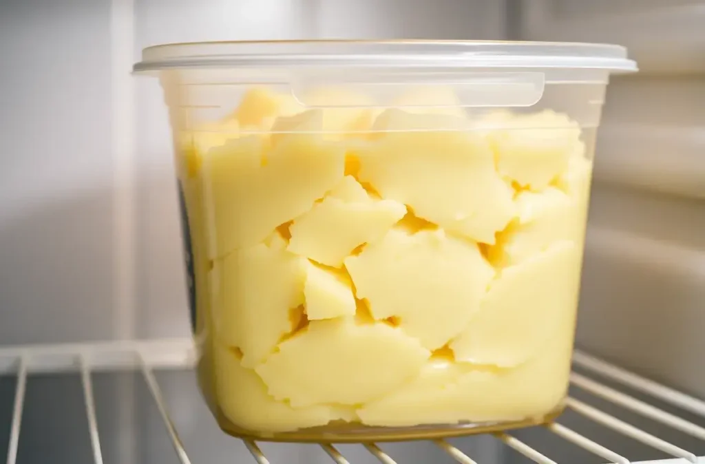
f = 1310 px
Operator: Find the distance between the wire rack bar seen at (628, 430) and the plastic container seen at (385, 228). Roughly is fine. Spell it out.
Robot: Eleven centimetres
Operator: Out of the spot at pixel (15, 26) and the plastic container seen at (385, 228), which one is the farther away?
Robot: The spot at pixel (15, 26)
Operator: Need the farther of the spot at pixel (683, 376) and the container lid from the camera.
Robot: The spot at pixel (683, 376)
Operator: The spot at pixel (626, 197) closer than 30 centimetres to the lens?
Robot: No
